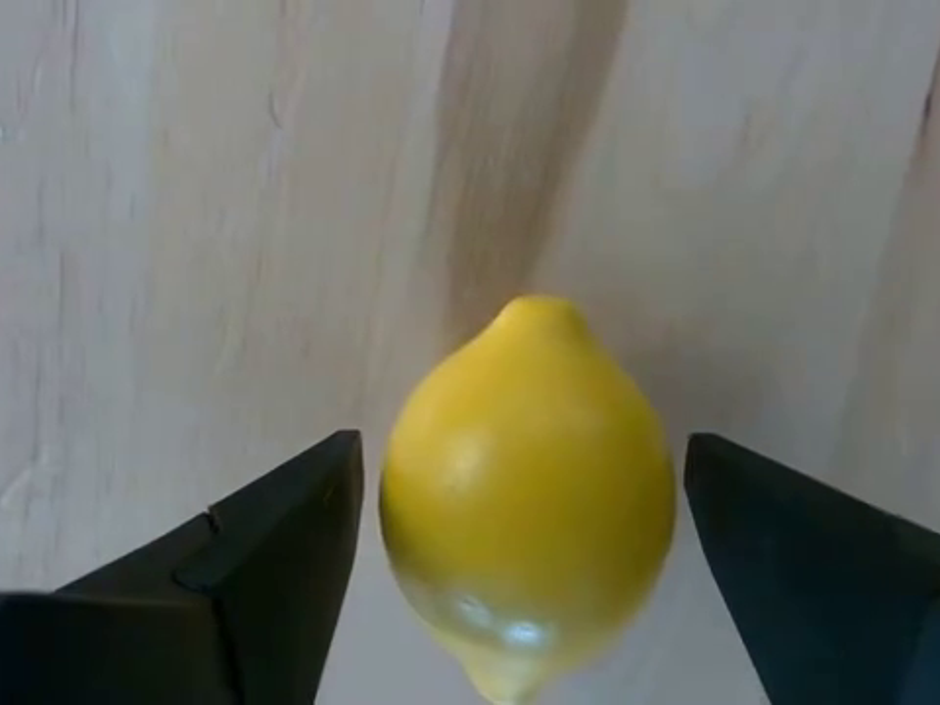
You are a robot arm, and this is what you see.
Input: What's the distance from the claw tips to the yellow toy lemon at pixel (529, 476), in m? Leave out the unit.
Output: 0.031
